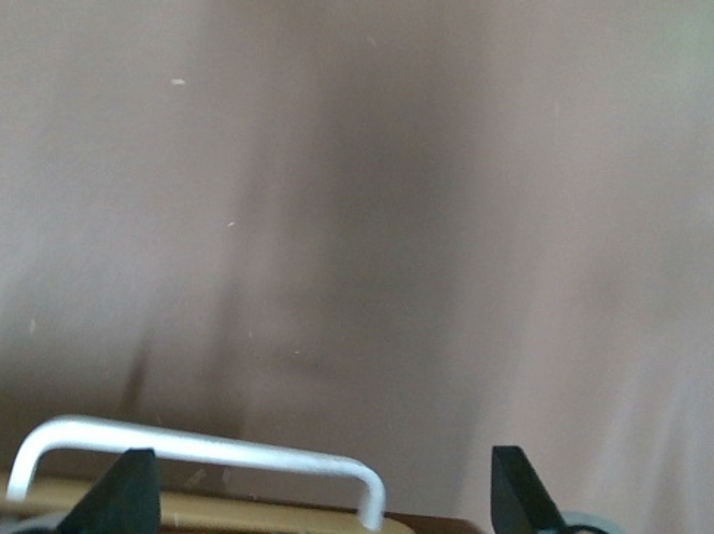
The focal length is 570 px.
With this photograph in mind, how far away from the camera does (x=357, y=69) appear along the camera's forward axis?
0.43m

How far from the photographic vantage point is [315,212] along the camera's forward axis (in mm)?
419

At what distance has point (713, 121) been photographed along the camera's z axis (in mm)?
537

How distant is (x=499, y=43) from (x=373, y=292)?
0.23m

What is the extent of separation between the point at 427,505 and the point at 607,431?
17.7 cm

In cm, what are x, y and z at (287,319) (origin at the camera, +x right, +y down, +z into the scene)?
(-5.0, 3.8, 41.3)

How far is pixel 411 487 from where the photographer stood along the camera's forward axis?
445 mm

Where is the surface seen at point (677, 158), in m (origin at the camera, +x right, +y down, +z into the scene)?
(0.292, -0.099, 0.525)

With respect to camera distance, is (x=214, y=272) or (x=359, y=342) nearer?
(x=214, y=272)

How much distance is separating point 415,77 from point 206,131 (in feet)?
0.55

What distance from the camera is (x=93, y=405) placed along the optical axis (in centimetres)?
37.2

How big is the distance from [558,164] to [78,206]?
1.227 feet

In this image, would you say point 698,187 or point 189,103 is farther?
point 698,187

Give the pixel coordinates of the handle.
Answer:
(196, 447)

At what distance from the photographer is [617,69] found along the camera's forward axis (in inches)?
19.79

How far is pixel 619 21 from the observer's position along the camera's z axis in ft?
1.65

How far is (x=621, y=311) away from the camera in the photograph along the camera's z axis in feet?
1.66

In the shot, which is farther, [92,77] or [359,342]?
[359,342]
